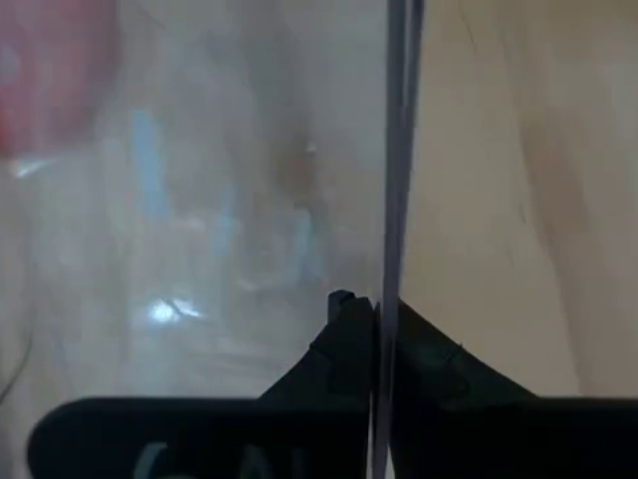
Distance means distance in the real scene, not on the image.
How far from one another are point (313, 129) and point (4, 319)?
0.251 metres

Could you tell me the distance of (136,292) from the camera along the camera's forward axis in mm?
280

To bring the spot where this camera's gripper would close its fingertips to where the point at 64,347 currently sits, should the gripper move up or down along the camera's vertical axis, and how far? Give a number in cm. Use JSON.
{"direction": "down", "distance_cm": 5.2}

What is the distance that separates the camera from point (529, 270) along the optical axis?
0.222 meters

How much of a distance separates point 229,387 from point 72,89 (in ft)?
0.698

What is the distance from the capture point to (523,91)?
0.225m

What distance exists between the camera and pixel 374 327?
88 millimetres

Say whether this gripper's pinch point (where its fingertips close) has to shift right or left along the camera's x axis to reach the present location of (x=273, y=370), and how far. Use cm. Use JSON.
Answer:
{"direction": "left", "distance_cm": 4.2}

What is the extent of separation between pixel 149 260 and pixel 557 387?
24.9 centimetres

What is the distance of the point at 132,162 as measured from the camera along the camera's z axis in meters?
0.284

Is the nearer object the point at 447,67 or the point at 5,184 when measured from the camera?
the point at 447,67

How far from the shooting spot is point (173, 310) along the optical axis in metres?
0.273

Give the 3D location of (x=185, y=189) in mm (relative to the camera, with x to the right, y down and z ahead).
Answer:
(-83, -31, 274)

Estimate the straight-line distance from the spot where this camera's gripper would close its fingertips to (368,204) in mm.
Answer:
142

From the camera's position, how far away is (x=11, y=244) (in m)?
0.306

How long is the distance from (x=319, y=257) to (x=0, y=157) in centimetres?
23.0

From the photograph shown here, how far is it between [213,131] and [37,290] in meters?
0.165

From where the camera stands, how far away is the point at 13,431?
0.987ft

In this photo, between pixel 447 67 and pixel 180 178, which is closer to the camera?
pixel 447 67

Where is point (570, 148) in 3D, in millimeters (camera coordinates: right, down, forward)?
(132, -48, 219)

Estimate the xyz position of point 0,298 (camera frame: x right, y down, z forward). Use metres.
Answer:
(-0.221, 0.041, 0.307)

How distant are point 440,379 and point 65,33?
0.315m

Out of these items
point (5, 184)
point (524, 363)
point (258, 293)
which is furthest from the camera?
point (5, 184)

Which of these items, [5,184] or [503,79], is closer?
[503,79]

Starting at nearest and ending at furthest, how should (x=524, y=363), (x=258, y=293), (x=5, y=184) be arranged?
(x=524, y=363) < (x=258, y=293) < (x=5, y=184)

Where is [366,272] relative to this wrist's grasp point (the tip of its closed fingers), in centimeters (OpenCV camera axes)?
(1.2, -0.2, 13.5)

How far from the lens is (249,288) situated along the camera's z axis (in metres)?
0.261
